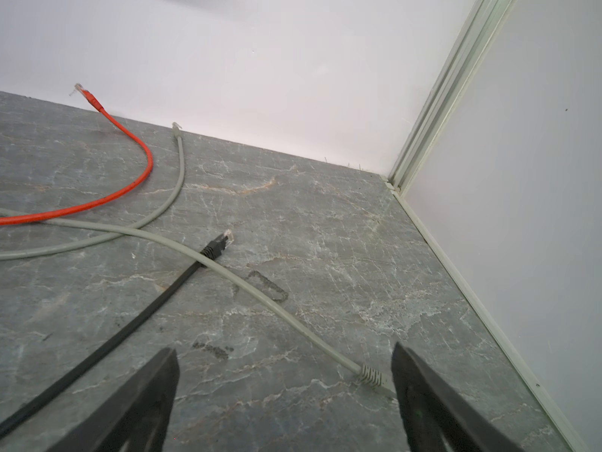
camera-to-grey plug at (373, 377) distance - 18.8 centimetres.
camera range to the red plug at (84, 91) - 34.6 centimetres.
viewer distance to point (104, 82) - 38.8 centimetres.
d(the grey plug at (373, 377), the red plug at (84, 91)) - 49.4 centimetres.
point (189, 52)–point (160, 149) distance - 16.1 centimetres.
point (189, 52) z distance from camera - 38.6 centimetres.
distant one of point (133, 171), point (479, 380) - Point (133, 171).
Distance (point (104, 82), point (377, 266)) - 49.6 centimetres.
